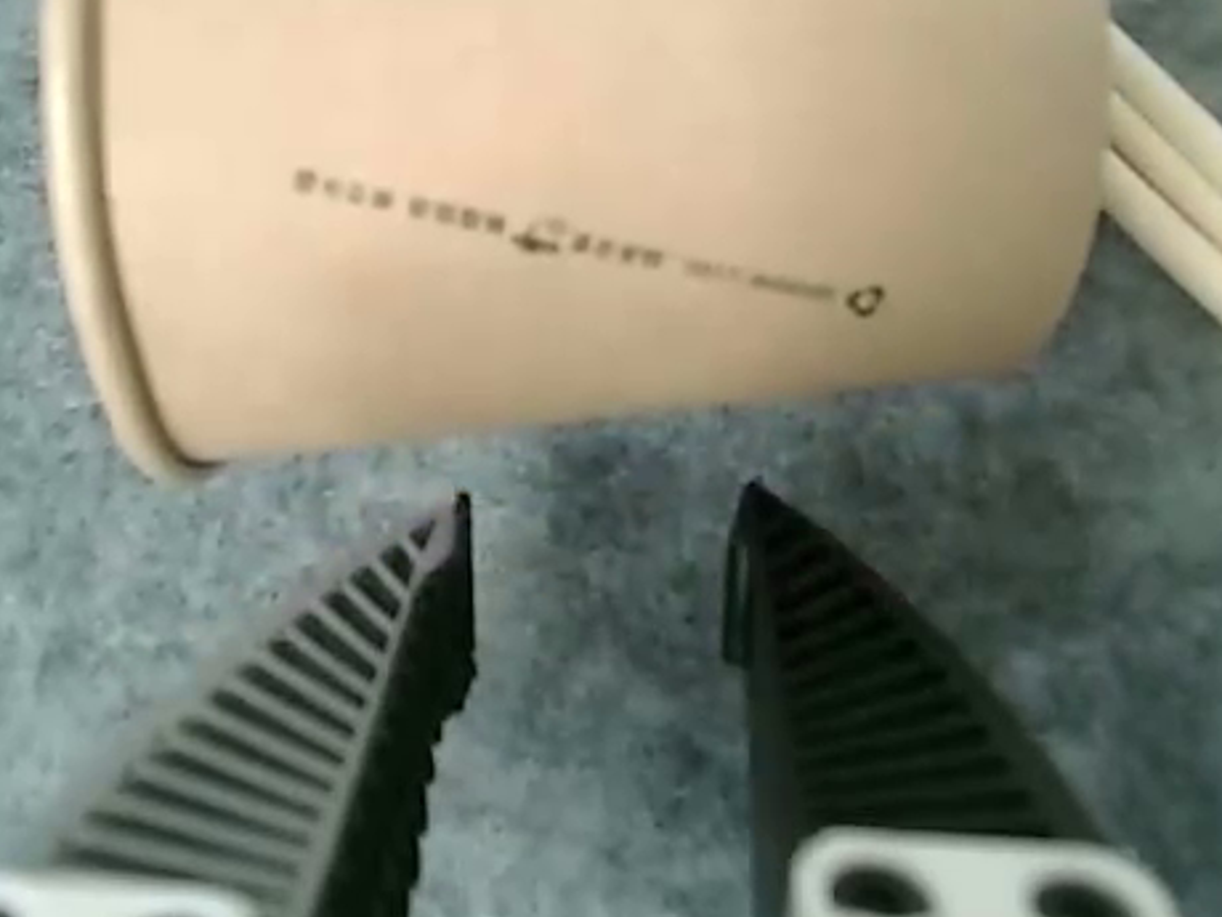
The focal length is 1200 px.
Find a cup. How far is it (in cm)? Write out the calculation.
Location: (583, 107)
Endpoints: (41, 103), (1106, 103)
Size in the image = 1106 - 41 = 1065 px
True size: about 8.3 cm
Depth = focal length * true size / size in the image = 1200 * 8.3 / 1065 = 9.4 cm
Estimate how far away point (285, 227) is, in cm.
9.1
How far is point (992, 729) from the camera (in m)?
0.090
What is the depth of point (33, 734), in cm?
14.6
